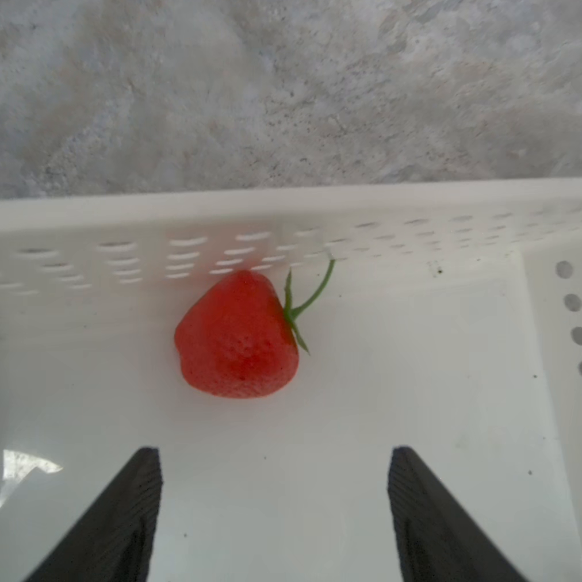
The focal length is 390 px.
State the lateral offset of the white perforated basket at (152, 217) with respect to the gripper tips. I need it in cm.
Answer: Roughly 2.4 cm to the left for the white perforated basket at (152, 217).
Tell me how much farther the gripper must advance to line up with the white perforated basket at (152, 217). I need it in cm.
Answer: Approximately 0.7 cm.
To point my fingers straight at the white perforated basket at (152, 217), up or down in my image?
Answer: Move up in the image.
